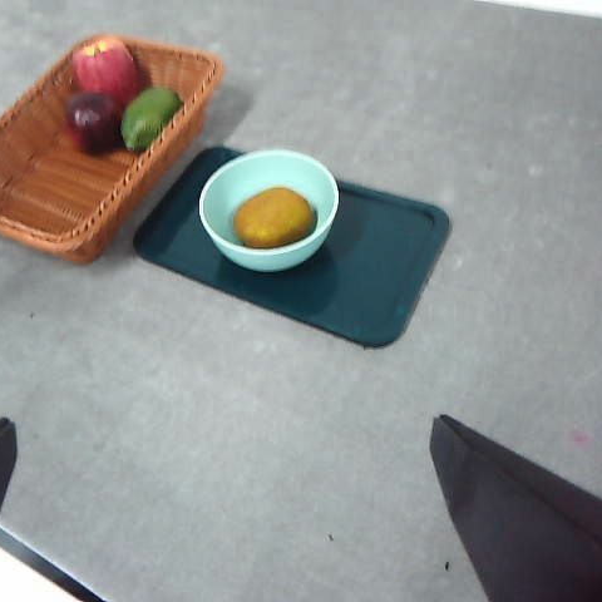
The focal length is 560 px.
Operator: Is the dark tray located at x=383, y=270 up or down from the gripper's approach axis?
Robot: Down
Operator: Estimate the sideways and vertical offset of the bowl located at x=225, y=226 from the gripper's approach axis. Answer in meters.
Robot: Right: 0.002 m, down: 0.051 m
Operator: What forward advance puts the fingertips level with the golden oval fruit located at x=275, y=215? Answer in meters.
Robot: 0.378 m
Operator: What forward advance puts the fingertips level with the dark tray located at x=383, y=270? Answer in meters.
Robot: 0.366 m
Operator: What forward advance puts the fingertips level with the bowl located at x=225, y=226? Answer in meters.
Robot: 0.397 m
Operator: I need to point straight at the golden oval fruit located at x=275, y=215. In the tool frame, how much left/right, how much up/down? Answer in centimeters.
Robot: Right: 4.5 cm, down: 3.7 cm
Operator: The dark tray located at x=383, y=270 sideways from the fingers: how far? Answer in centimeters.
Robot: Right: 14.0 cm
